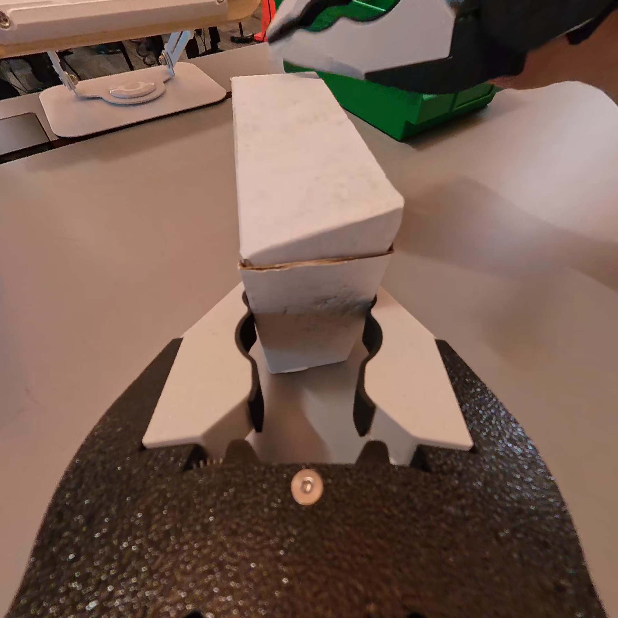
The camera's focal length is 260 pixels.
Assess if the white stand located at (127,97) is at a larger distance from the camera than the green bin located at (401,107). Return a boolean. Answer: true
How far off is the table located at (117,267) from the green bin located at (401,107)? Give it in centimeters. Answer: about 33.9 cm
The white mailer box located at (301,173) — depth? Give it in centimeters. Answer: about 9.6 cm
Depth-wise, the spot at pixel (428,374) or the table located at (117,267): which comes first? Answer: the spot at pixel (428,374)
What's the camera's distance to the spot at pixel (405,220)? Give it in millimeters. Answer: about 249 mm
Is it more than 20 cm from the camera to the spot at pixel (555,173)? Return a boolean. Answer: true
